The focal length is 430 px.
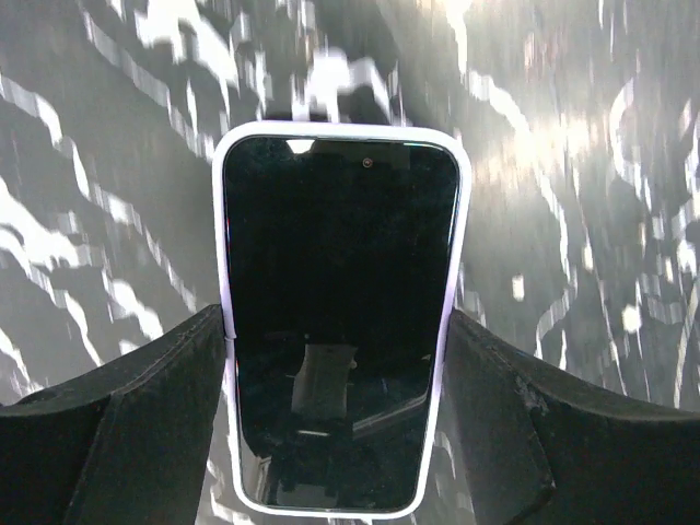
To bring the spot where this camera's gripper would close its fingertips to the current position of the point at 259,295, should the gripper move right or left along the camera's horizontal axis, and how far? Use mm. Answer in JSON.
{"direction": "left", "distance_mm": 24}

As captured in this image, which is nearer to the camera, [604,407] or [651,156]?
[604,407]

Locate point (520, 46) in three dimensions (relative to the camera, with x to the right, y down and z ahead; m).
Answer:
(0.053, -0.065, 0.126)

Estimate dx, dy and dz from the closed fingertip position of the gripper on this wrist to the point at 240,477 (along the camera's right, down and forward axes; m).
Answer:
(-0.036, 0.061, 0.010)

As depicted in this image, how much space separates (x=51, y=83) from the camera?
0.458ft

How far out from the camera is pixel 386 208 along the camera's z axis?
0.126m

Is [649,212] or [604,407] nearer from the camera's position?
[604,407]

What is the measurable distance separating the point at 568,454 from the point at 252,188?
0.099 m

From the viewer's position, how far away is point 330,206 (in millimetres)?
126

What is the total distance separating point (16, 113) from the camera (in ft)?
0.475

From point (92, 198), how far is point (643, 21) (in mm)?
188

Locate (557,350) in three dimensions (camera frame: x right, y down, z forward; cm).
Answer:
(8.9, 3.5, 17.6)

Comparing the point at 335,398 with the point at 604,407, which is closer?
the point at 604,407

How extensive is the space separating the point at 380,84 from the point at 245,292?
0.077m

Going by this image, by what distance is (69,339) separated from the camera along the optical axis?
0.625 feet

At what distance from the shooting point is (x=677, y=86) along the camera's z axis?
128 mm

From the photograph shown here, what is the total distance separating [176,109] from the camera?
5.55 inches

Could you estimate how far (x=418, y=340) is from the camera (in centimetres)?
14.0

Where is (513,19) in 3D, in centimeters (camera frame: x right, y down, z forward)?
(5.0, -7.2, 12.3)

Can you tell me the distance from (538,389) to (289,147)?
0.086m

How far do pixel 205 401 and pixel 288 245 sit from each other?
50 millimetres

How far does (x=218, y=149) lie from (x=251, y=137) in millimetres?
10

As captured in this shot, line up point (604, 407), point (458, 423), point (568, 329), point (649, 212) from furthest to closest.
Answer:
point (568, 329) → point (649, 212) → point (458, 423) → point (604, 407)

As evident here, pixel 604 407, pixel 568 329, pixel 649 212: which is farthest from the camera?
pixel 568 329

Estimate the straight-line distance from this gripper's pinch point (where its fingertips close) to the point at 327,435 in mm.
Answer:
43

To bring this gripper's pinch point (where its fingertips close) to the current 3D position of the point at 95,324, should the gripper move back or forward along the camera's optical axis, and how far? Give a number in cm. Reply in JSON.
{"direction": "forward", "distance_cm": 3.6}

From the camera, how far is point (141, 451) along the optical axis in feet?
0.258
